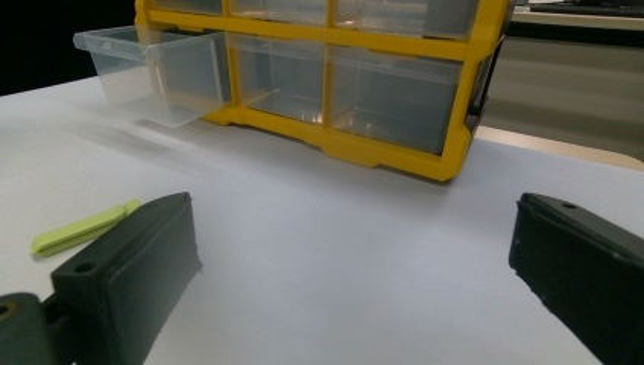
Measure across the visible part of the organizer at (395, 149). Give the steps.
Actual span ≈ 39.1 cm
Opposite edges: (104, 91), (486, 91)
Apparent span = 486 − 104 = 382 px
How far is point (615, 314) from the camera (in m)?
0.065
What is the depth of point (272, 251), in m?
0.219
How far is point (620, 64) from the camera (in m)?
0.863
